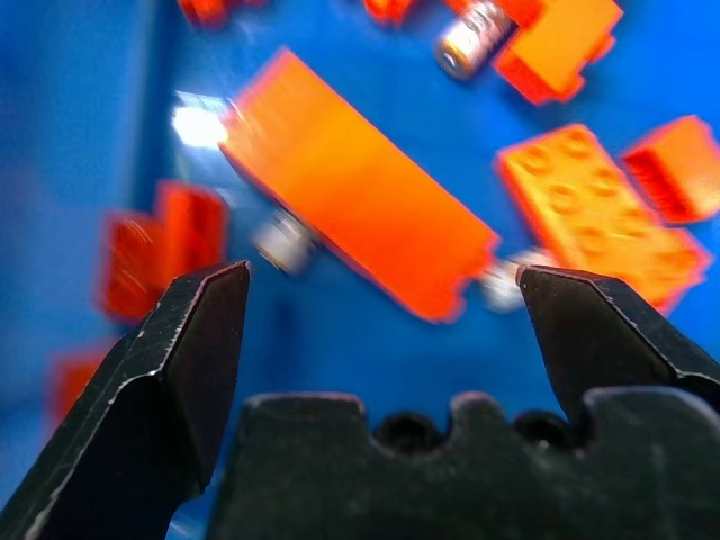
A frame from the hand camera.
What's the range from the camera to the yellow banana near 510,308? No yellow banana in view
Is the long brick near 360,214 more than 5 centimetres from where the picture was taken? Yes
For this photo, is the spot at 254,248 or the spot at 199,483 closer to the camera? The spot at 199,483
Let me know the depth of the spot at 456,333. 13.0 centimetres
